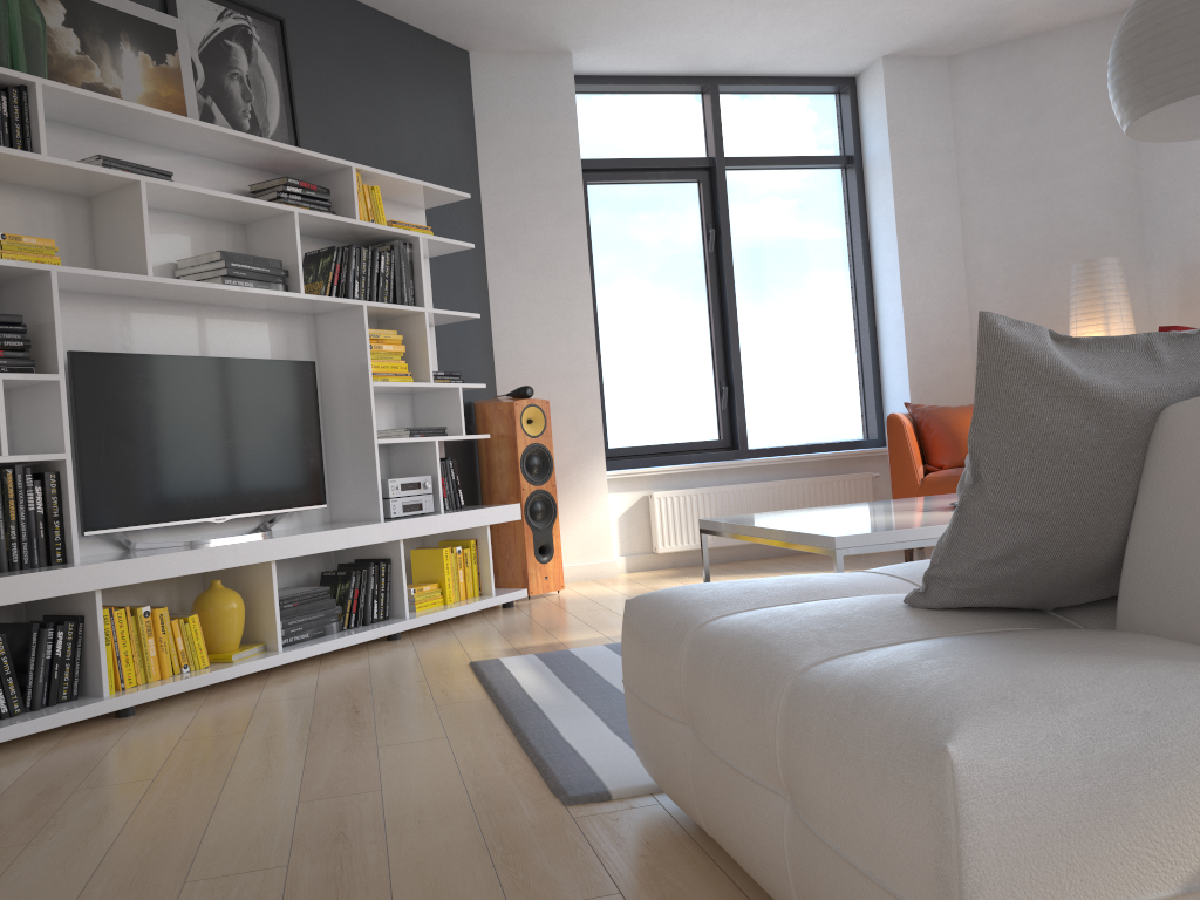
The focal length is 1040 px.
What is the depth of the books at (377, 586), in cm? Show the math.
Edges: (371, 558), (386, 619)
Physical span ≈ 27.0 cm
Apparent span = √((386 − 371)² + (619 − 558)²) = 63 px
Distance from the camera = focal length × physical span / apparent span = 1040 × 27.0 / 63 = 445.7 cm
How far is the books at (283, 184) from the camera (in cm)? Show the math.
Edges: (249, 185), (328, 188)
Physical span ≈ 33.3 cm
Apparent span = √((328 − 249)² + (188 − 185)²) = 79 px
Distance from the camera = focal length × physical span / apparent span = 1040 × 33.3 / 79 = 438.4 cm
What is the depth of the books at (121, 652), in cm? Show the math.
Edges: (115, 606), (132, 687)
Physical span ≈ 27.3 cm
Apparent span = √((132 − 115)² + (687 − 606)²) = 83 px
Distance from the camera = focal length × physical span / apparent span = 1040 × 27.3 / 83 = 342.1 cm
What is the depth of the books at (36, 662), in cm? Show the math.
Edges: (41, 623), (29, 711)
Physical span ≈ 27.4 cm
Apparent span = √((41 − 29)² + (711 − 623)²) = 89 px
Distance from the camera = focal length × physical span / apparent span = 1040 × 27.4 / 89 = 320.2 cm
